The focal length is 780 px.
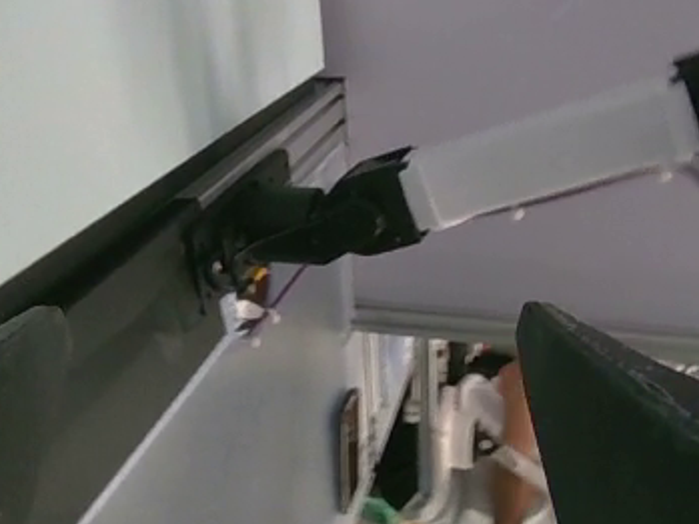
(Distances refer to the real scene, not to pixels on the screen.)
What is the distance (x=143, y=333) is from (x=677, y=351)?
2.140 ft

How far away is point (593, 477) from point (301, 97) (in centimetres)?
71.2

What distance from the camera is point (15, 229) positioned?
1.224 ft

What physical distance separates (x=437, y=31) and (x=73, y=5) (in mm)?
511

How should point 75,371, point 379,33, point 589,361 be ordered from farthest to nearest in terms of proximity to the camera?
point 379,33, point 75,371, point 589,361

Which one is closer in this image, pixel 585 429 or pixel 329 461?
pixel 585 429

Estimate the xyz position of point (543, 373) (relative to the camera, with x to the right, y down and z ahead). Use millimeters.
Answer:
(33, 19, 137)

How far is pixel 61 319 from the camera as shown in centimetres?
14.3

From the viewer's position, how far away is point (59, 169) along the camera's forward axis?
1.324 feet

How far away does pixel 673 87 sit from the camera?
19.01 inches

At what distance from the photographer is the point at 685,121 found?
19.18 inches

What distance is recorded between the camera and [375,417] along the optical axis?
1188 mm

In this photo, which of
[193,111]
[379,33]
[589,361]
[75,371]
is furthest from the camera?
[379,33]

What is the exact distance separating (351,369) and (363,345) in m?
0.059

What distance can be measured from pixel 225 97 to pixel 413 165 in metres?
0.159

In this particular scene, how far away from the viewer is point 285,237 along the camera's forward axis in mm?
599

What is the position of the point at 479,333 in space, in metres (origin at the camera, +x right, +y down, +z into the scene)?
(0.159, 0.085, 0.973)

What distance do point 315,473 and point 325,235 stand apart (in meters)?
0.413

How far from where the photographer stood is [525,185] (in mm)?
538

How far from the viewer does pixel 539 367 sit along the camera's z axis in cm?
13.9

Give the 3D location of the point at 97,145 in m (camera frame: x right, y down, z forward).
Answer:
(-0.146, -0.068, 0.434)

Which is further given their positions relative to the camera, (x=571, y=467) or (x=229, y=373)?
(x=229, y=373)

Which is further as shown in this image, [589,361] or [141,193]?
[141,193]
